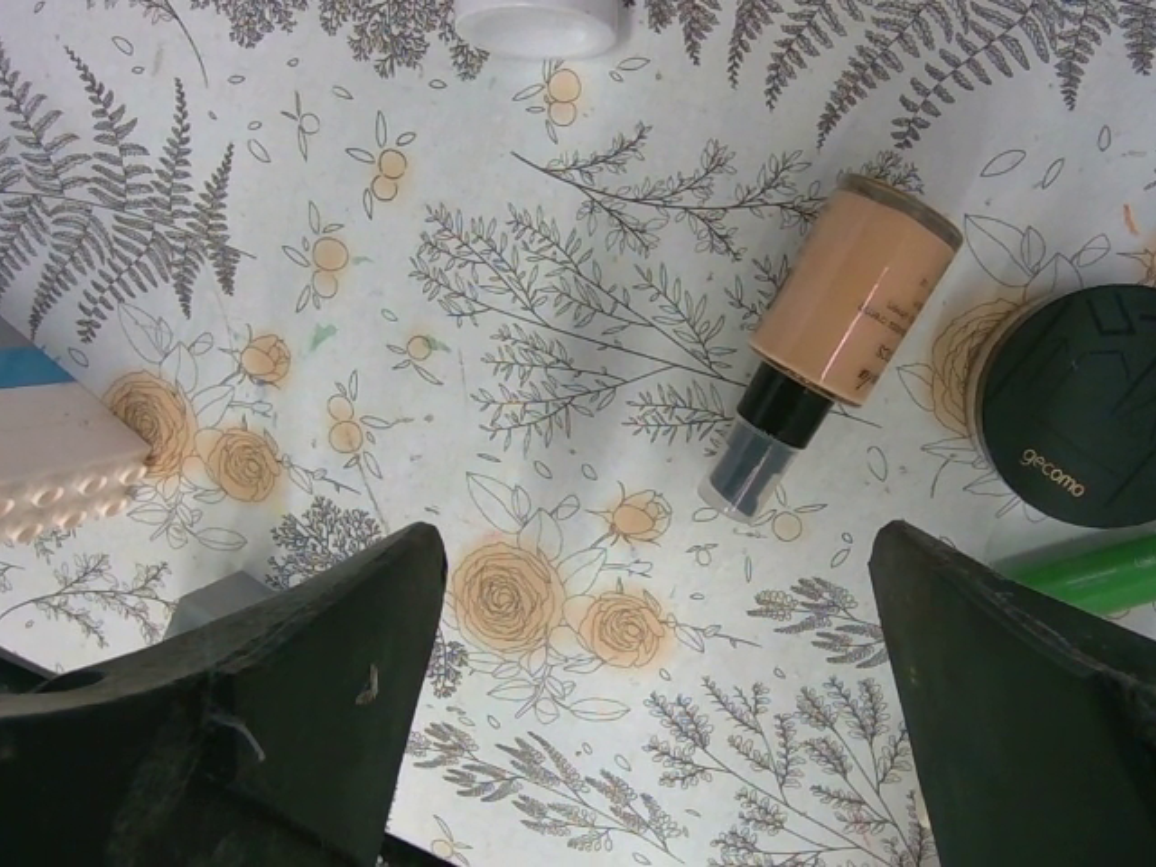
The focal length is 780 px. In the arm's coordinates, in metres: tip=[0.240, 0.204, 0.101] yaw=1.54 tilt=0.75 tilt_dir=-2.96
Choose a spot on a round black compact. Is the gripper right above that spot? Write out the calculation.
Round black compact: pixel (1108, 396)
Where the gripper would land: (711, 469)
Error right in the picture ≈ 0.101 m
Error up in the picture ≈ 0.022 m
Picture right, in the arm's axes = (cos(yaw), sin(yaw)) = (cos(1.54), sin(1.54)) = (0.031, 1.000)
Picture up, in the arm's axes = (-sin(yaw), cos(yaw)) = (-1.000, 0.031)
Move = error right · picture right + error up · picture up = 0.101 · (0.031, 1.000) + 0.022 · (-1.000, 0.031) = (-0.019, 0.102) m
Target = tip + move = (0.240, 0.204) + (-0.019, 0.102) = (0.221, 0.306) m
Distance to move = √((-0.019)² + 0.102²) = 0.104 m
Lined up (within 0.02 m)? 0.104 ≥ 0.02, so no
